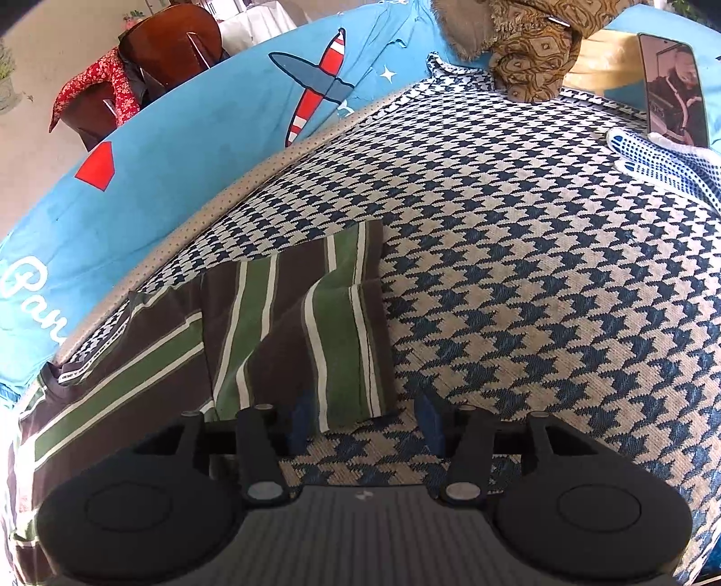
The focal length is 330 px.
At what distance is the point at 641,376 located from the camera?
0.417ft

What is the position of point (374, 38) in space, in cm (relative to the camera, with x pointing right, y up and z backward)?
(1.7, 41.9, -38.7)

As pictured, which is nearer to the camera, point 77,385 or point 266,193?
point 77,385

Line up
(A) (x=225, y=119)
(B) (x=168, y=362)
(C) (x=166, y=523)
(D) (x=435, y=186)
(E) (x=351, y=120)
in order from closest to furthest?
(C) (x=166, y=523) < (B) (x=168, y=362) < (D) (x=435, y=186) < (A) (x=225, y=119) < (E) (x=351, y=120)

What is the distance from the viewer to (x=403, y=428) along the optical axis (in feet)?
0.520

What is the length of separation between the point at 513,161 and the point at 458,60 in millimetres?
311

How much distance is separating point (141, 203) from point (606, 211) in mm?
470

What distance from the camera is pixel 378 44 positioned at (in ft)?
1.293

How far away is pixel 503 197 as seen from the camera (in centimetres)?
23.3

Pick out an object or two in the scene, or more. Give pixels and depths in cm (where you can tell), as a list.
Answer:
- wooden chair [166, 53]
- blue backrest cover [180, 148]: 33.0 cm
- phone [674, 89]
- brown patterned blanket [532, 50]: 26.4 cm

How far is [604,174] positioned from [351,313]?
0.803ft

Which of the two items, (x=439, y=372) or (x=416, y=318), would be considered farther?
(x=416, y=318)

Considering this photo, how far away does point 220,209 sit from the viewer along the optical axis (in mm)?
355

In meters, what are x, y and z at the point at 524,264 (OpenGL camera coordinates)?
(0.101, 0.030, -0.193)

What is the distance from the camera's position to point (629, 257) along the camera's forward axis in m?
0.167

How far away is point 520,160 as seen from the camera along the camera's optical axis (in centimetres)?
25.5

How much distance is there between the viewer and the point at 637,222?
0.582 feet

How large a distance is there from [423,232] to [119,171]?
1.182 ft
